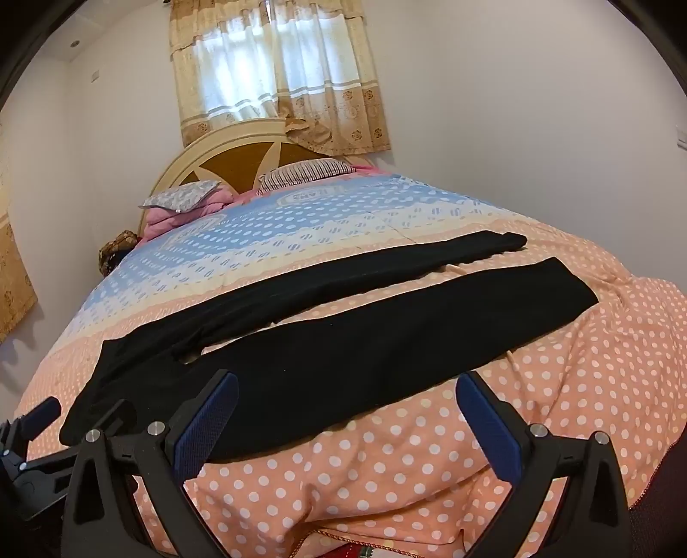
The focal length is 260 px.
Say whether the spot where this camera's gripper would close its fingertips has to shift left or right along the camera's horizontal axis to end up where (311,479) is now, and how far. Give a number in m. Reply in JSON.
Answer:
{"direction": "left", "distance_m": 0.029}

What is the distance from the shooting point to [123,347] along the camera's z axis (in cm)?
35.7

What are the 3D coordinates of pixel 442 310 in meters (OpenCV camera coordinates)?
(0.112, 0.017, 0.294)

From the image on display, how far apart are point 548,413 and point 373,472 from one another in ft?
0.559

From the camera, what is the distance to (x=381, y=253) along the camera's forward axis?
0.452 m

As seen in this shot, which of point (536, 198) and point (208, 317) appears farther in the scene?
point (536, 198)

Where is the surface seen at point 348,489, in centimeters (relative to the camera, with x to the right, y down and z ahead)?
(0.2, 15.1, 16.7)

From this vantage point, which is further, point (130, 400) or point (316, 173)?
point (316, 173)

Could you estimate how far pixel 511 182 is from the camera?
118.9 centimetres

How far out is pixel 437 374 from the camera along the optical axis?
0.770 feet

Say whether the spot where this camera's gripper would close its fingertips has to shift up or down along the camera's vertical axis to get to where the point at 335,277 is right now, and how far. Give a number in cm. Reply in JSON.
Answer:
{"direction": "up", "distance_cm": 6.2}

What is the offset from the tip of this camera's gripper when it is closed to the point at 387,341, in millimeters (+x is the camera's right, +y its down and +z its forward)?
(42, 11, 145)

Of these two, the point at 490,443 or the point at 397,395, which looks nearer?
the point at 490,443

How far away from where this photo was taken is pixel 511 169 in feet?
3.757

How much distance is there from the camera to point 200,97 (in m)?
1.239

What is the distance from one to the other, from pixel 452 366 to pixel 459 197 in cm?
68.2

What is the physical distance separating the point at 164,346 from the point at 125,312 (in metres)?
0.279

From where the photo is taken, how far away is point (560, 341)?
213mm

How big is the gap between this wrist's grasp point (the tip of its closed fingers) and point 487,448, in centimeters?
7.7

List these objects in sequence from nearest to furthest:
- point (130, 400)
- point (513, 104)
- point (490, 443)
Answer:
point (490, 443), point (130, 400), point (513, 104)

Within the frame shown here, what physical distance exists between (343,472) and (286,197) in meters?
1.151

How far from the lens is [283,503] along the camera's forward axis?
160 mm

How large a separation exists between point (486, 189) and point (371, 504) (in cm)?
176.3

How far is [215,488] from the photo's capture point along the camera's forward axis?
0.532 ft

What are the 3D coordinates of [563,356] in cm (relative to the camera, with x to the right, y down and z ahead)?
(22.3, 6.3, 19.8)

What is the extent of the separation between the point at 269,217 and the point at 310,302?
2.052ft

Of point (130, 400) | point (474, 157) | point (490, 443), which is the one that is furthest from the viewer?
point (474, 157)
